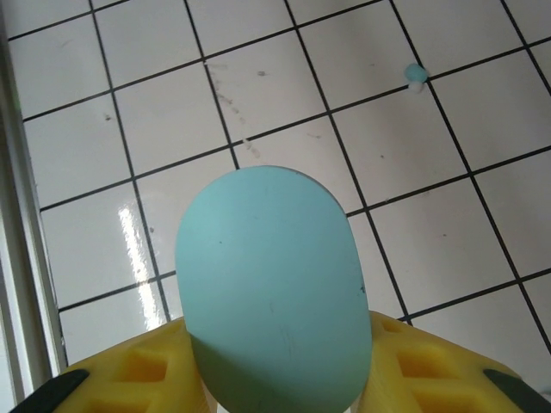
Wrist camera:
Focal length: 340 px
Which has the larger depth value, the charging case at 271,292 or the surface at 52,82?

the surface at 52,82

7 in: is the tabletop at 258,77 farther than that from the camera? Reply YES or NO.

YES

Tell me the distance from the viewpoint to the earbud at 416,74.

31.6 cm

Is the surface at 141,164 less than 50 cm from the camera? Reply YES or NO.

YES

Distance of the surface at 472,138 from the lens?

31.2 cm

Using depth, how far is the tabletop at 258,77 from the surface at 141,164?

14.4 cm

